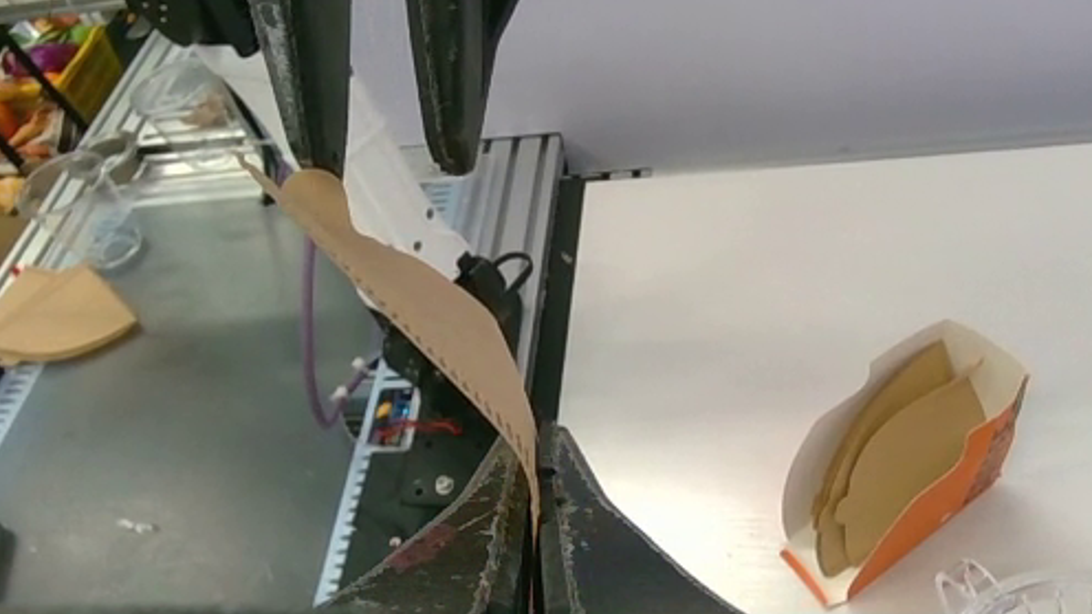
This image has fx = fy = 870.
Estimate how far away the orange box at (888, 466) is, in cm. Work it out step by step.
True span ≈ 18.7 cm
Endpoints: (791, 564), (1006, 349)
Span in the image = √((1006 − 791)² + (564 − 349)²) = 304 px
Distance from the camera = focal length × true span / span in the image = 870 × 18.7 / 304 = 53.5 cm
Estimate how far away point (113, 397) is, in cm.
75.8
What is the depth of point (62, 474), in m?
0.714
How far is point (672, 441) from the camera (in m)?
0.628
